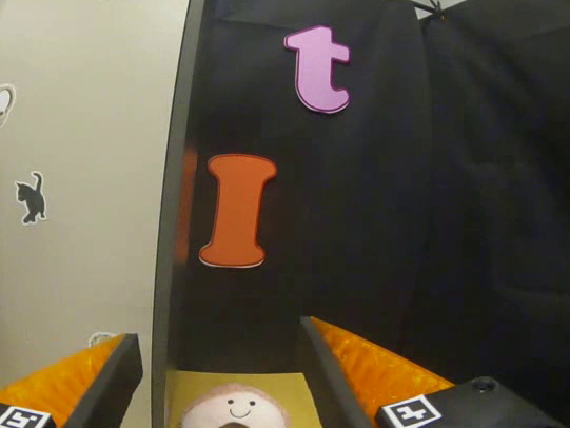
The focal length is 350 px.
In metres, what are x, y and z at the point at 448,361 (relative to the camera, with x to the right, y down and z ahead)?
(0.526, 0.508, 0.861)

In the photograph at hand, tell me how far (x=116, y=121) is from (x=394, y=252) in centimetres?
87.5

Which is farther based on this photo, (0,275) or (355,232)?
(355,232)

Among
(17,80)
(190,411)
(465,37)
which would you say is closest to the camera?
(17,80)

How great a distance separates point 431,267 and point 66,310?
96.3 cm

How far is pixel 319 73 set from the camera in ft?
2.857

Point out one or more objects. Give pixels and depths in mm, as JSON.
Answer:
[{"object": "cabinet", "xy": [84, 170], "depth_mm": 286}]

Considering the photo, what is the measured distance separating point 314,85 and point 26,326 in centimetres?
89.3

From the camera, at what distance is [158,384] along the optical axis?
0.351 m

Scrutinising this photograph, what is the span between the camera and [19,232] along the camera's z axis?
10.55 inches

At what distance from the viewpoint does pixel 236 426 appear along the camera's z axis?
55.6 centimetres

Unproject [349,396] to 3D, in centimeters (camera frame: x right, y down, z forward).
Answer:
(2.3, 6.4, 9.0)

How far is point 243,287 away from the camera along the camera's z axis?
89.0cm

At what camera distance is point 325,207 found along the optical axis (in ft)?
2.997

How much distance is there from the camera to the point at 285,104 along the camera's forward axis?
86.1 cm

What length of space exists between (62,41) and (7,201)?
0.681ft

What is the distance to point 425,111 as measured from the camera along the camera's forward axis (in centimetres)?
94.9

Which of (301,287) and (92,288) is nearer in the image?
(92,288)
